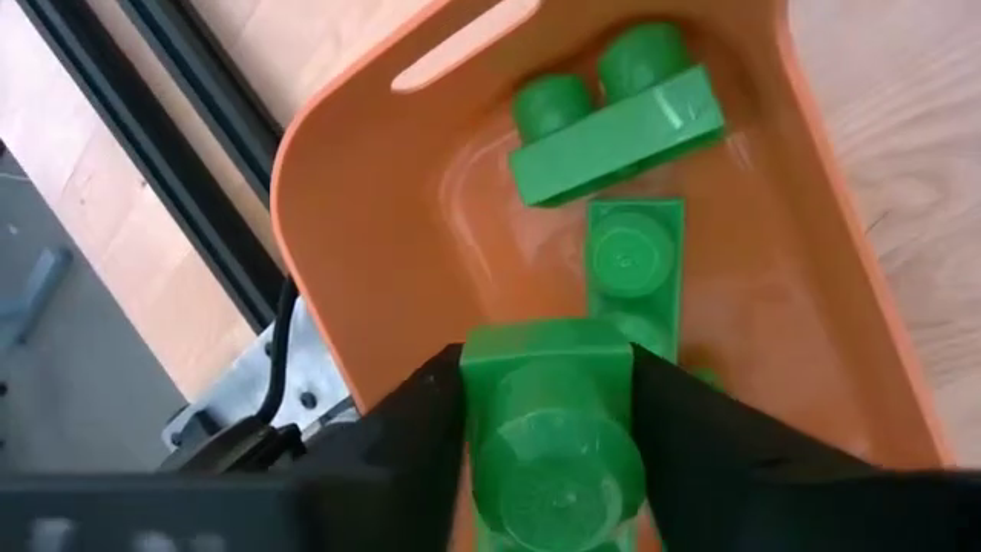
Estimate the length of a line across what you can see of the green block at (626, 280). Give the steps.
True size: about 2.9 cm
Edges: (587, 280), (681, 280)
Apparent size = 681 - 587 = 94 px
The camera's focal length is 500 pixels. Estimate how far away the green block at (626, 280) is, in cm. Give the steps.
Distance from the camera = focal length * true size / apparent size = 500 * 2.9 / 94 = 15.4 cm
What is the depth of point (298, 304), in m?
0.226
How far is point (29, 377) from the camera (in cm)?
218.5
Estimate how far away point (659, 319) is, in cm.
15.5
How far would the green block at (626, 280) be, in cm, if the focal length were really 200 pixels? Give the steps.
Distance from the camera = focal length * true size / apparent size = 200 * 2.9 / 94 = 6.2 cm
